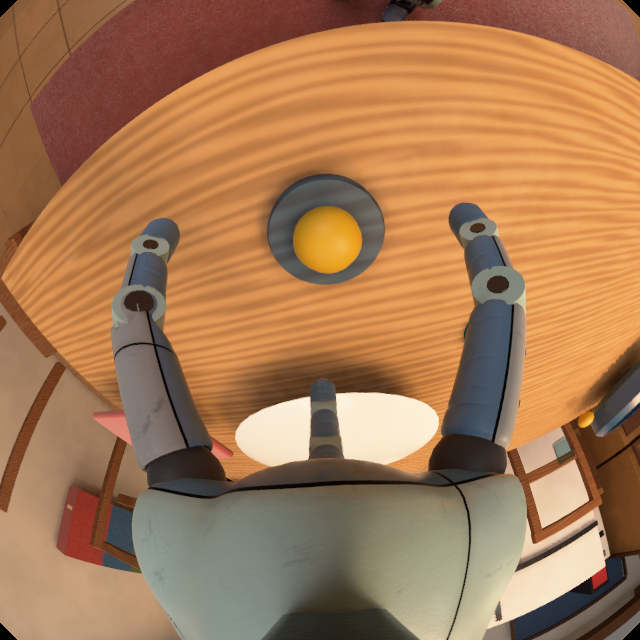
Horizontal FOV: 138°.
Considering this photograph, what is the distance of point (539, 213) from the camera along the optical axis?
7.66 inches

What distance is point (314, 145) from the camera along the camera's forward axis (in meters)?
0.17

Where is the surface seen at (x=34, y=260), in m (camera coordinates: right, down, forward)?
(-0.373, -0.078, 0.195)

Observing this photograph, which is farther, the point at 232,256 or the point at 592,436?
the point at 592,436

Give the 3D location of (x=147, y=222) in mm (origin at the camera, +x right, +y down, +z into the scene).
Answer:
(-157, -89, 195)

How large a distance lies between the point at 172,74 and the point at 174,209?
2.839 ft

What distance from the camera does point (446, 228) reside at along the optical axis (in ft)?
0.70

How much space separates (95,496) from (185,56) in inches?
115.30

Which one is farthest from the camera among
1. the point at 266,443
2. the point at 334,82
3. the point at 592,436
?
the point at 592,436

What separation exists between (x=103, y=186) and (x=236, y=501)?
27.5cm

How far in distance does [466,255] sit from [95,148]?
125.2 cm

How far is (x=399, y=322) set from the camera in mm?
286

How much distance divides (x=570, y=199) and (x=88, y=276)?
55.5cm

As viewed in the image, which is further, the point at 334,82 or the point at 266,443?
the point at 266,443

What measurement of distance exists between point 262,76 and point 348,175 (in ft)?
0.34

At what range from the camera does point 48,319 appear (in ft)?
0.85

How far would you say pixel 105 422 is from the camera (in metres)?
0.32

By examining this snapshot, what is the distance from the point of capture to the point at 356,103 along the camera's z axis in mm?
146

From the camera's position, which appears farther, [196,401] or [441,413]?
[441,413]

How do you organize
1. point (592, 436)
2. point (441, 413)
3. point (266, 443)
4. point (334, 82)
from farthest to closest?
point (592, 436) → point (441, 413) → point (266, 443) → point (334, 82)

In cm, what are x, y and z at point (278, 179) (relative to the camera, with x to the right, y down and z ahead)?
(-3.2, -10.9, 18.4)

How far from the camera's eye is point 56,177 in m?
0.64

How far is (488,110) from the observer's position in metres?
0.14
